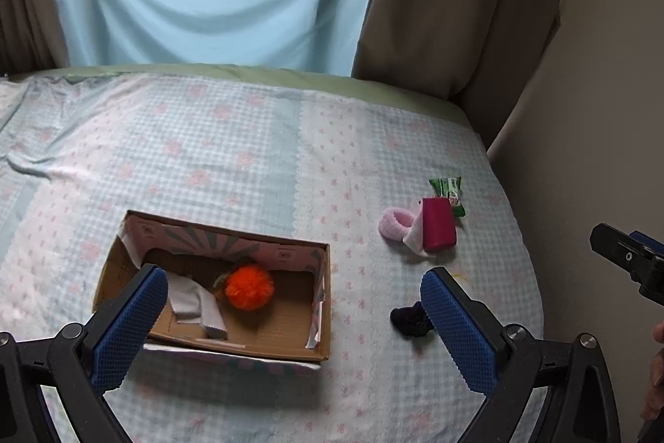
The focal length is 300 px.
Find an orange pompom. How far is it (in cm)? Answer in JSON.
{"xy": [249, 288], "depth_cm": 41.2}
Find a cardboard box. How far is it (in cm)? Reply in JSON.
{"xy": [278, 336], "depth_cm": 41.9}
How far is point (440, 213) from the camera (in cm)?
52.8
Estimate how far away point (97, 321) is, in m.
0.071
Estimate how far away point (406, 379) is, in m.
0.382
